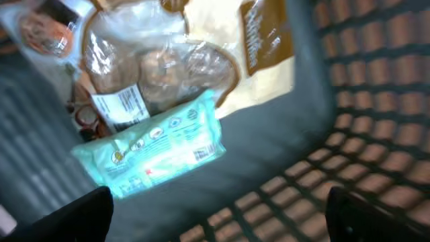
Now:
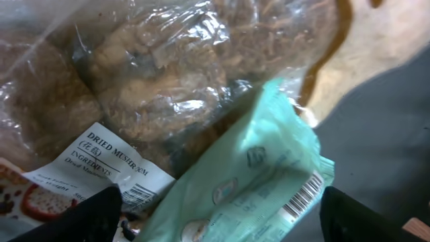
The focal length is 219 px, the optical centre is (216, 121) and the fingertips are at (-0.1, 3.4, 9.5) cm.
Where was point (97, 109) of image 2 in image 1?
[137, 79]
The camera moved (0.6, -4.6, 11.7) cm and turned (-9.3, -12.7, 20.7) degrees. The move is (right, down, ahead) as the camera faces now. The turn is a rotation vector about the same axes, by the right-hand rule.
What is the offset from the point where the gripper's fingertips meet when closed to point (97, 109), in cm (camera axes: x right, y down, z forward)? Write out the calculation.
Same point in image 1: (137, 79)
Lens distortion: small
With the camera's turn undone = (137, 79) rotated by (9.3, 12.7, -20.7) degrees = (170, 67)
Parallax in x = 170 - 97 = 73 px
Pixels from centre = 170 - 216 = -46 px
Depth = (focal length * move right - pixels from centre * move ahead) / parallax = (219 * 0.6 - (-46) * 11.7) / 73 = (131.4 - (-538.2)) / 73 = 669.6 / 73 = 9.2 cm
Right of the camera = (x - centre x) * depth / focal length = (97 - 216) * 9.2 / 219 = -5.0 cm
Down from the camera = (y - centre y) * depth / focal length = (109 - 121) * 9.2 / 219 = -0.5 cm
From the fingertips = (right, down, depth) - fingertips = (-5.0, -0.5, 9.2) - (-0.1, 3.4, 9.5) = (-4.9, -3.9, -0.3) cm
Between the fingers? no
